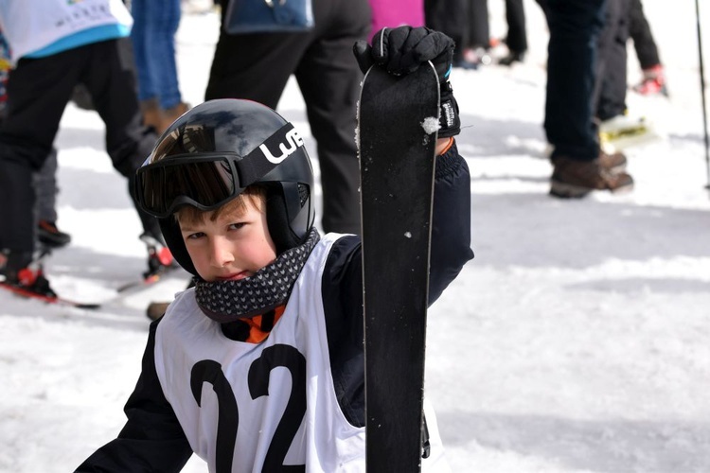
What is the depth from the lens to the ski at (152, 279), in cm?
988.3
